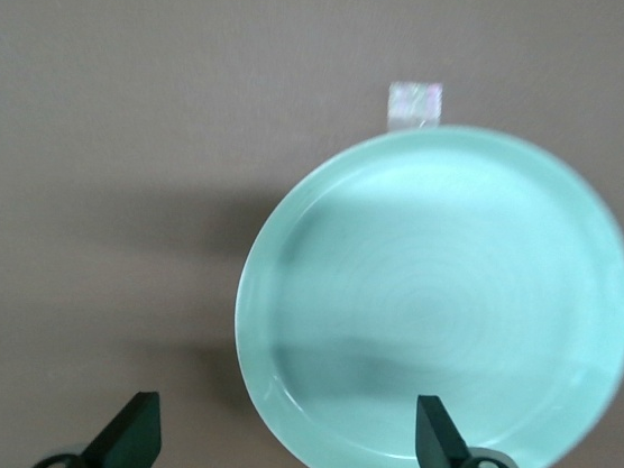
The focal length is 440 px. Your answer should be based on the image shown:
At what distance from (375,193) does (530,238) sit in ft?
0.256

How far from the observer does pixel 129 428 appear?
126 mm

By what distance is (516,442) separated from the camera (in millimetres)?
223

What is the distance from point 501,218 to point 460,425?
0.111 meters

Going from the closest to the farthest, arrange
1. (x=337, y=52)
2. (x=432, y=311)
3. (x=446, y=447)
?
(x=446, y=447) → (x=337, y=52) → (x=432, y=311)

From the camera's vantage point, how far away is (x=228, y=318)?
219mm

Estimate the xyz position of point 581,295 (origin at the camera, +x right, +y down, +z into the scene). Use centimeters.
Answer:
(13.1, 3.0, 20.8)

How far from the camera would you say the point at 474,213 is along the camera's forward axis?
0.206m

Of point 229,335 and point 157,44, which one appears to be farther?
point 229,335

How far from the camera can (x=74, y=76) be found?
0.652 feet

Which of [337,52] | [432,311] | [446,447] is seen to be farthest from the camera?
[432,311]

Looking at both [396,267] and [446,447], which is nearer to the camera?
[446,447]

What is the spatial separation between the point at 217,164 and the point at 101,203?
2.34 inches

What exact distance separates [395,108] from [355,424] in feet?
0.528

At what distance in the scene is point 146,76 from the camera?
198mm

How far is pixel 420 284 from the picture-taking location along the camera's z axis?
0.700ft

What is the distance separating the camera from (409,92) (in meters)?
0.199

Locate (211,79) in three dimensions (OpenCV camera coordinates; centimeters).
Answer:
(-4.6, -7.0, 19.8)

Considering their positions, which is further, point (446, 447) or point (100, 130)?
point (100, 130)

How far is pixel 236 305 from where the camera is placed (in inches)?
8.00

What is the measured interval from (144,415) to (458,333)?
5.95 inches

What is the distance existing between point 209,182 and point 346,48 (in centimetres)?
8.8

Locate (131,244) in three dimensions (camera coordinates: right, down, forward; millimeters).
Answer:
(-88, 5, 212)
